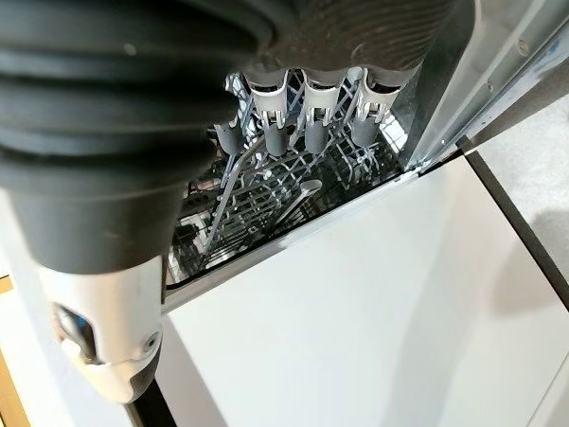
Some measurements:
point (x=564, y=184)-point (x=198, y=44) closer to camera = point (x=198, y=44)
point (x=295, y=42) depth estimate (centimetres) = 7.3
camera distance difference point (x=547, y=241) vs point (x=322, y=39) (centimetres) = 56.3
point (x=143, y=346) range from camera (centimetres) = 8.3
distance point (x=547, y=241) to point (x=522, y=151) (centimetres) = 19.8
